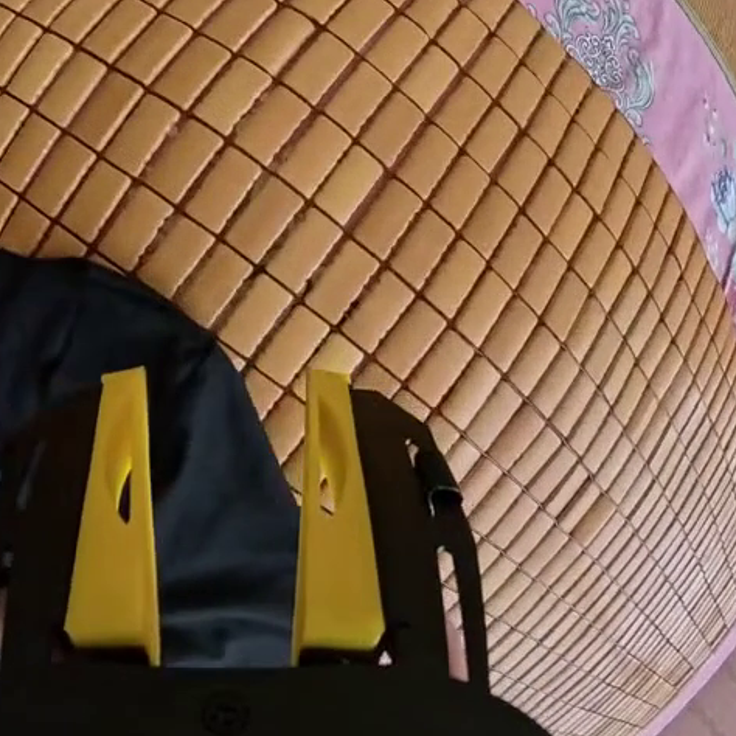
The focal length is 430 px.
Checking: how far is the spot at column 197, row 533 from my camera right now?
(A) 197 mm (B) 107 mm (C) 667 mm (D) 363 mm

A

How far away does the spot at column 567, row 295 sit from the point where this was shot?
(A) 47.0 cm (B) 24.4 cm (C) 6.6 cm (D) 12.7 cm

B

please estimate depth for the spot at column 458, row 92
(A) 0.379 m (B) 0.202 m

B

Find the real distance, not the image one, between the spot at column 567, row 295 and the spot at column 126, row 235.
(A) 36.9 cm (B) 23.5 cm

B

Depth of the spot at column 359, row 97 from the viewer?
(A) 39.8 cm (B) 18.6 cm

B

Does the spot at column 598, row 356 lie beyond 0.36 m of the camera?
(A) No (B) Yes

A

